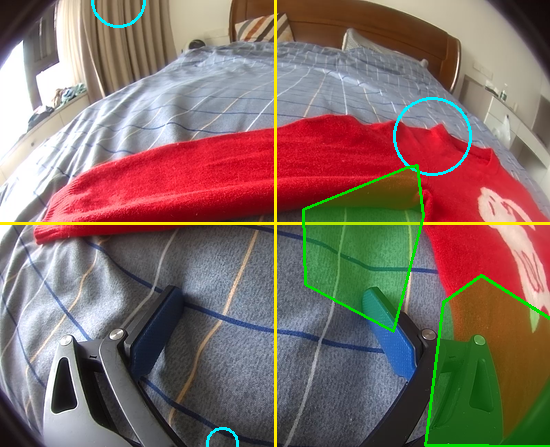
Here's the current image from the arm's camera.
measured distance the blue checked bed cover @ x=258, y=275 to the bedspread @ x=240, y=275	8 mm
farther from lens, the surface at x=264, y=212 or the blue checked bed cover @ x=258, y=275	The surface at x=264, y=212
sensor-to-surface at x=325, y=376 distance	66 mm
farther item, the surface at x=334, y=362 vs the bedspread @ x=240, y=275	The bedspread @ x=240, y=275
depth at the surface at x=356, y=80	419 mm
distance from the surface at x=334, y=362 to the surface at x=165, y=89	487 mm
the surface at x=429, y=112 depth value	337 mm
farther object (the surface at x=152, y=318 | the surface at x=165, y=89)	The surface at x=165, y=89
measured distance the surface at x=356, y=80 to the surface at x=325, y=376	596 mm
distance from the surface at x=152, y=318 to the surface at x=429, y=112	578 mm
